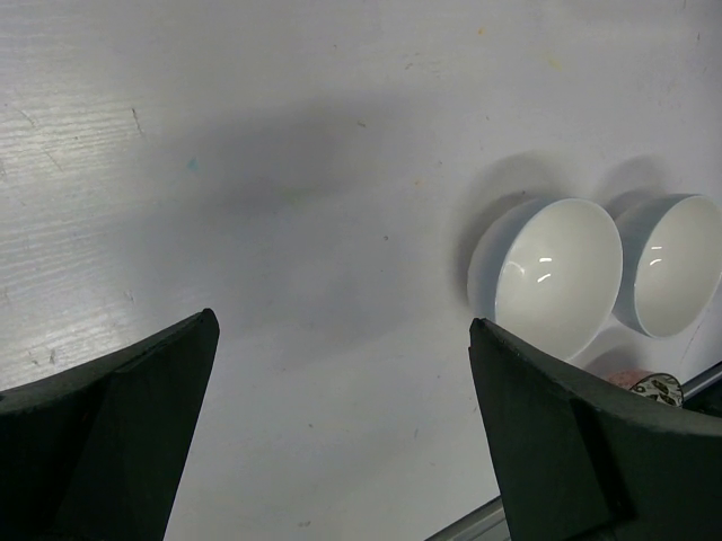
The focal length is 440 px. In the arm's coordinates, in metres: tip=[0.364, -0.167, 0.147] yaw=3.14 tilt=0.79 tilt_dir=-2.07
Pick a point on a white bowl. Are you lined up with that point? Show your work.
White bowl: pixel (545, 269)
Spot straight below the gripper: (256, 262)
Offset right in the picture: about 0.219 m
Offset up in the picture: about -0.018 m
Picture right, in the arm's axes = (cos(yaw), sin(yaw)) = (cos(3.14), sin(3.14)) = (-1.000, 0.002)
Picture up, in the arm's axes = (-sin(yaw), cos(yaw)) = (-0.002, -1.000)
Move = offset right * picture right + offset up * picture up = 0.219 * (-1.000, 0.002) + (-0.018) * (-0.002, -1.000) = (-0.219, 0.018) m
Target = tip + move = (0.364, -0.167) + (-0.219, 0.018) = (0.145, -0.149) m
Length of the move = sqrt((-0.219)^2 + 0.018^2) = 0.220 m
Lined up (within 0.02 m)? 0.220 >= 0.02, so no
